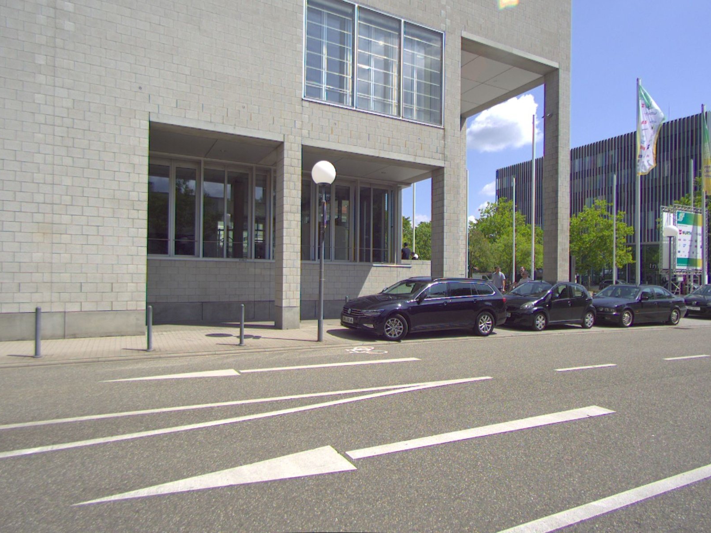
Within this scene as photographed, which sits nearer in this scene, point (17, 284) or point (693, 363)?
point (693, 363)

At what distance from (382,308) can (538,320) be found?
18.2 feet

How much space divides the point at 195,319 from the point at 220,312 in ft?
5.01

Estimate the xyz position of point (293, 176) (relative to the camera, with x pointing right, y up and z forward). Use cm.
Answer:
(-167, 231, 1158)

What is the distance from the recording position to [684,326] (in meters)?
14.6

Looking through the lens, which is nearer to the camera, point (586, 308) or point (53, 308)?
point (53, 308)

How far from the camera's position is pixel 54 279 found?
29.4 feet

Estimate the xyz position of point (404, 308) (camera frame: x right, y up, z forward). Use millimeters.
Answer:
(1174, -979, 10618)

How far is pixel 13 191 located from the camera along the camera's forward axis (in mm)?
8638

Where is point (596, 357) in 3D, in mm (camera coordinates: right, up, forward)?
(4377, -1594, 8189)

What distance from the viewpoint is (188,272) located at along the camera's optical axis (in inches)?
502

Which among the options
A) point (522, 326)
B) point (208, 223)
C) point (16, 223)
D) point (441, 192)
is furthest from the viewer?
point (208, 223)

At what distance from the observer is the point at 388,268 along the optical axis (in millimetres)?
16183

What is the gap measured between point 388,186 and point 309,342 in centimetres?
894

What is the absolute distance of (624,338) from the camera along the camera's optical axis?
11.1 m

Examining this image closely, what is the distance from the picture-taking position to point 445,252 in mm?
14153

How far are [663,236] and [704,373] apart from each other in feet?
71.9

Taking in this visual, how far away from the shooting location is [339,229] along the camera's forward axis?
17021mm

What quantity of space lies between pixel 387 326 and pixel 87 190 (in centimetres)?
730

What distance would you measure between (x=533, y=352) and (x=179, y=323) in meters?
8.14

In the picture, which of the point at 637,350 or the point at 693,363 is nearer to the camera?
the point at 693,363

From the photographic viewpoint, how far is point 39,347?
7.41 metres

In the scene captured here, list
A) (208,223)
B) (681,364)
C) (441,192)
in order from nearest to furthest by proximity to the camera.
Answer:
1. (681,364)
2. (441,192)
3. (208,223)
